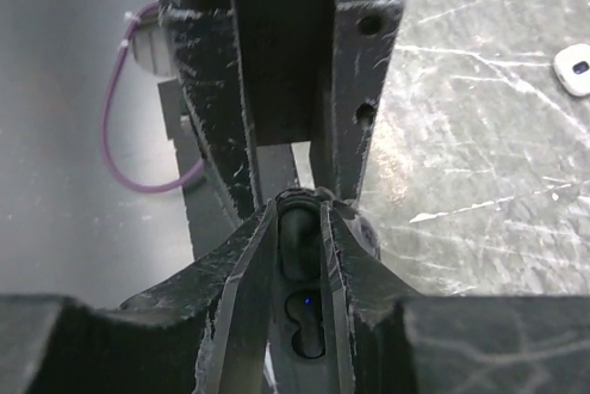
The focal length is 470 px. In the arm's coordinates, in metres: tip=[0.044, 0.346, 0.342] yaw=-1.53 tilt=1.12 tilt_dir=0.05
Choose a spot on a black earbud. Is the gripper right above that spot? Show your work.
Black earbud: at (299, 222)
Where the gripper would land: (298, 221)
Error right in the image ≈ 0.000 m
Error up in the image ≈ -0.001 m
Image right, in the arm's axes = (cos(yaw), sin(yaw)) = (cos(-1.53), sin(-1.53)) = (0.041, -0.999)
Image up, in the arm's axes = (-sin(yaw), cos(yaw)) = (0.999, 0.041)
Move = error right * image right + error up * image up = 0.000 * (0.041, -0.999) + (-0.001) * (0.999, 0.041) = (-0.001, 0.000) m
Target = tip + move = (0.044, 0.346) + (-0.001, 0.000) = (0.043, 0.346) m
Length of the move = sqrt((-0.001)^2 + 0.000^2) = 0.001 m
Lined up (within 0.02 m)? 0.001 < 0.02, so yes
